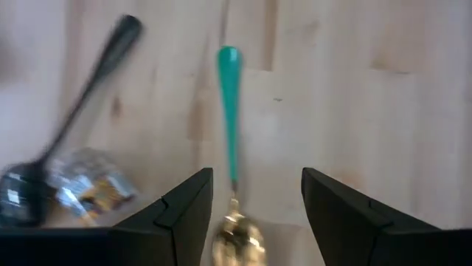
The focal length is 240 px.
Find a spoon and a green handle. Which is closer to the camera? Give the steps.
Spoon: pixel (25, 191), depth ≈ 17.7 cm
Green handle: pixel (230, 56), depth ≈ 20.1 cm
Comparison: 17.7 < 20.1
Closer: spoon
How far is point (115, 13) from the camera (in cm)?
20.0
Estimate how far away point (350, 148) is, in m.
0.20
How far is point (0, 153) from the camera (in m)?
0.19
